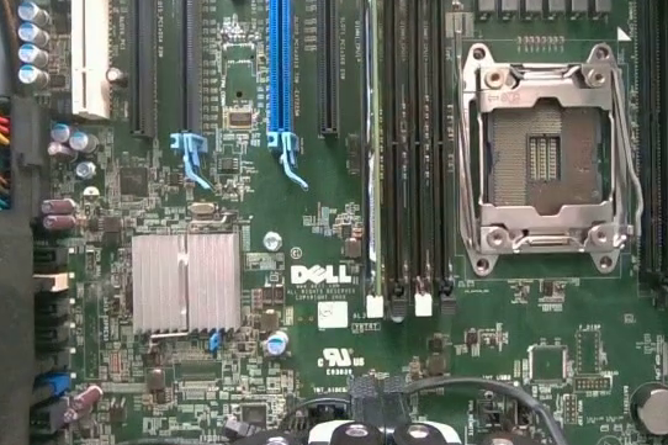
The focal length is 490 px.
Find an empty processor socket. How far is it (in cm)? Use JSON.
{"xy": [551, 158], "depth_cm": 21.7}
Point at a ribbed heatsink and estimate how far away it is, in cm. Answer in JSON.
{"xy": [185, 282], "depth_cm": 21.0}
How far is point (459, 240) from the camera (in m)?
0.216
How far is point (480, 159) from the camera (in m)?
0.213
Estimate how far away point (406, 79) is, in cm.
21.5
